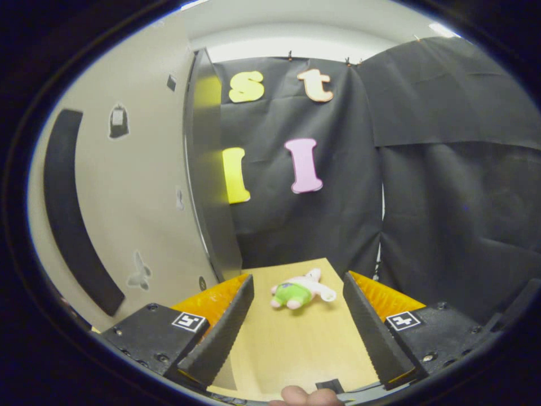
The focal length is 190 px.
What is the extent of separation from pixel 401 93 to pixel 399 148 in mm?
364

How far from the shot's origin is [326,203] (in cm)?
96.7

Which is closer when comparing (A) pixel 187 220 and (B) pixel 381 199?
(A) pixel 187 220

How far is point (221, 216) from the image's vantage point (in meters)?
0.61

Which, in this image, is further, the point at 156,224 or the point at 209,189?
the point at 209,189

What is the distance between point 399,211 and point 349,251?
40.4 cm

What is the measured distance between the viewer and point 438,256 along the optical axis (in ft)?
1.90

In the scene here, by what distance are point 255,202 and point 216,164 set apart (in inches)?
15.30

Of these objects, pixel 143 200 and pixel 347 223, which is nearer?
pixel 143 200

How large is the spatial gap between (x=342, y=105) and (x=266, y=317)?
1.29 meters

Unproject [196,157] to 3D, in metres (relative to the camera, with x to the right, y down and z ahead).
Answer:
(-0.182, -0.126, 0.406)

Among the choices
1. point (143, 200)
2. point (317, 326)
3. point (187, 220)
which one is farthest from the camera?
point (317, 326)

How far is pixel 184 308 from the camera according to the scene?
0.283 ft

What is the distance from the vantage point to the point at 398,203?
0.84m

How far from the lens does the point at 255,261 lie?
982mm

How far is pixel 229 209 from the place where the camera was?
0.77 meters

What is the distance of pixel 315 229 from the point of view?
97.5cm

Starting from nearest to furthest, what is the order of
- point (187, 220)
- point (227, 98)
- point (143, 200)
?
point (143, 200) → point (187, 220) → point (227, 98)

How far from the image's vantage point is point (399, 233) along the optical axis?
850 millimetres

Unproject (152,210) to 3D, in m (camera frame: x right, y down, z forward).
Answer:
(-0.176, 0.010, 0.227)

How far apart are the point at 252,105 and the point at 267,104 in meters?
0.10

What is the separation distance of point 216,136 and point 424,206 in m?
1.02

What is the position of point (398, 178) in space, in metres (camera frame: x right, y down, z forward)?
(0.696, -0.160, 0.807)
